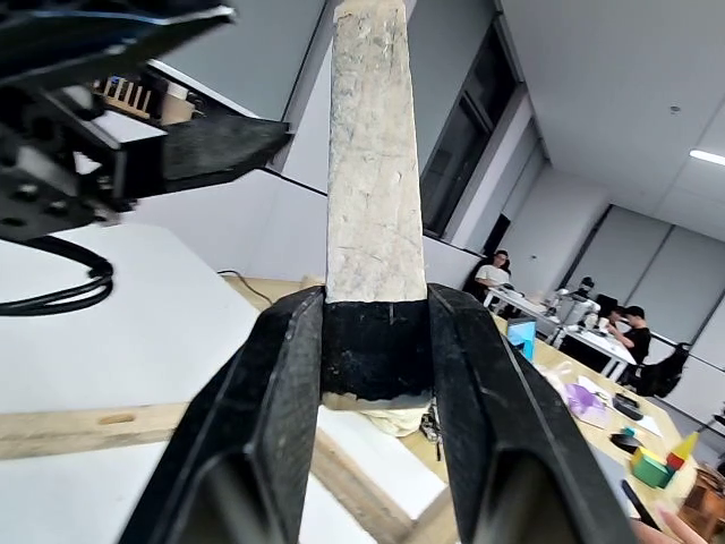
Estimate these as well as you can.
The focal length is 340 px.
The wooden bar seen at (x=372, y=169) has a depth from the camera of 10cm.
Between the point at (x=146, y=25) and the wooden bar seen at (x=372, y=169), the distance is 6cm.
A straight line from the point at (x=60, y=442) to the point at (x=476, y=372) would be 41cm long.
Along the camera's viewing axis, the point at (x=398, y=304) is 9cm out.
